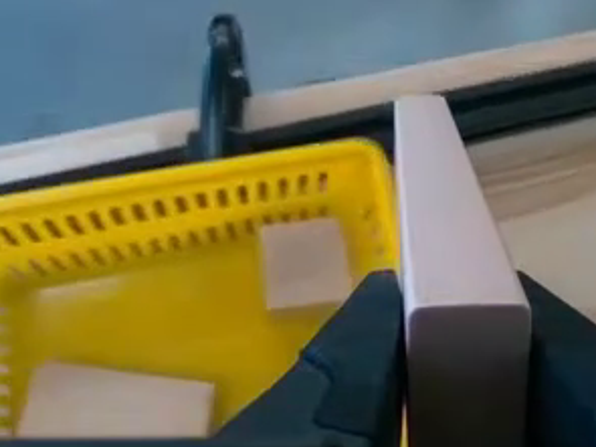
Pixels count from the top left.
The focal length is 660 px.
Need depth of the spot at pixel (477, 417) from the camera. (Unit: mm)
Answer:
I'd estimate 79 millimeters.
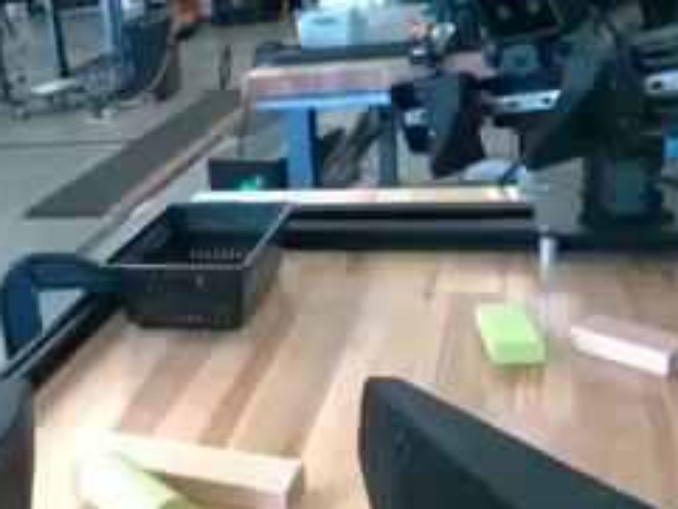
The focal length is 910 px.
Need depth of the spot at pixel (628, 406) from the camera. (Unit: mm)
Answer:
I'd estimate 525 millimeters.
